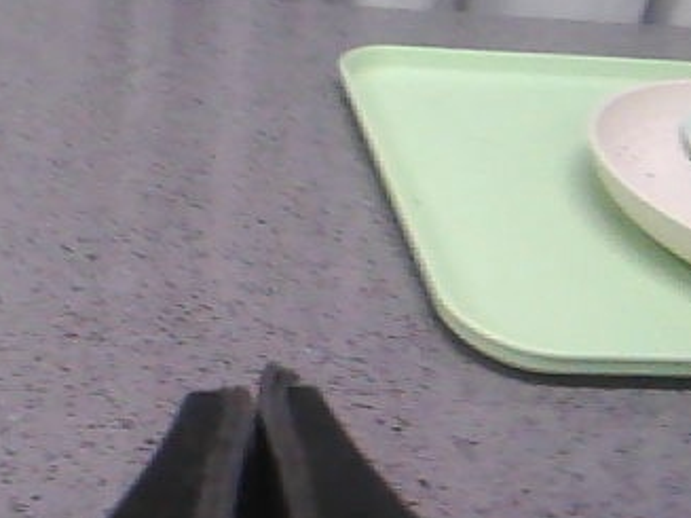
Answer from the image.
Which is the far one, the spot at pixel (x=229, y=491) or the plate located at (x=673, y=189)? plate located at (x=673, y=189)
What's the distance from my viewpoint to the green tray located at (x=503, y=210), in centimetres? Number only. 44.2
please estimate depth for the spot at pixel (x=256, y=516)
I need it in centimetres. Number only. 10.8
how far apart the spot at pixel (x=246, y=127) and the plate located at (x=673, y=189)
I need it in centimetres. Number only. 19.3
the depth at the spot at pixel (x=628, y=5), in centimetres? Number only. 69.5
